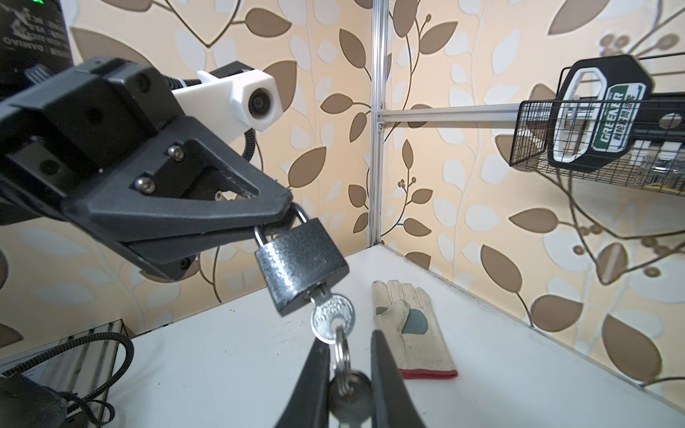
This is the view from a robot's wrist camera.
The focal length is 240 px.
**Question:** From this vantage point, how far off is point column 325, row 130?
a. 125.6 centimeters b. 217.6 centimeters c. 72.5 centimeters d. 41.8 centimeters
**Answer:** c

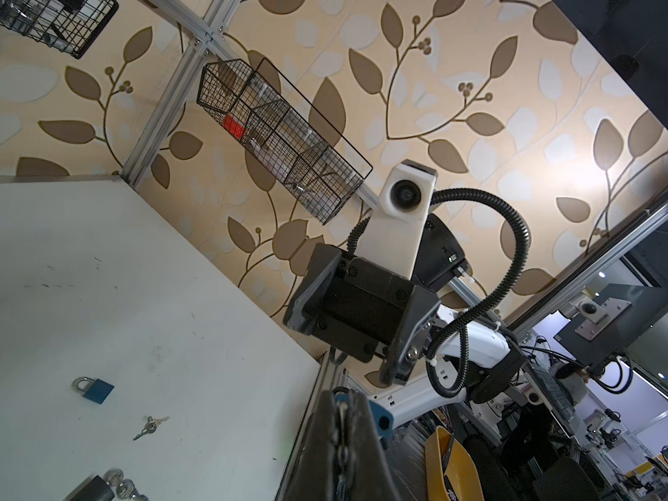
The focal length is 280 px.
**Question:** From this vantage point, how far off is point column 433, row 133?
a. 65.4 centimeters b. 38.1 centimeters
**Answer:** a

